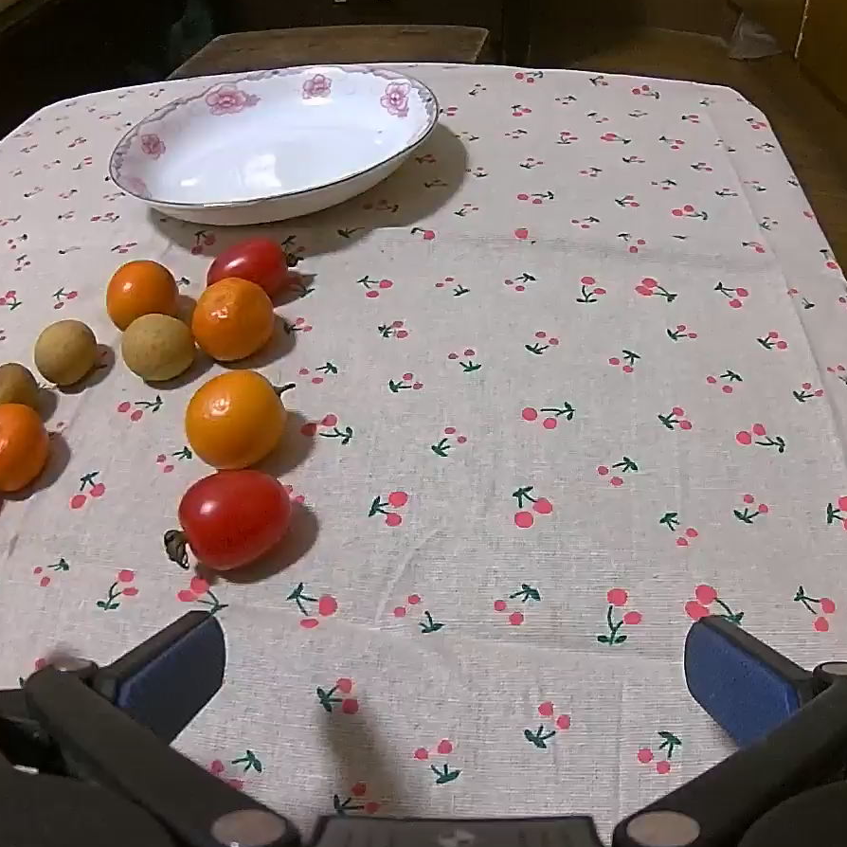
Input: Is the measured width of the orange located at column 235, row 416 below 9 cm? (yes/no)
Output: yes
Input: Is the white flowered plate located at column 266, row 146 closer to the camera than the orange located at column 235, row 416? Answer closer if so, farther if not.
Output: farther
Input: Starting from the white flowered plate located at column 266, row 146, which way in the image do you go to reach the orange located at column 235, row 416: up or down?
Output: down
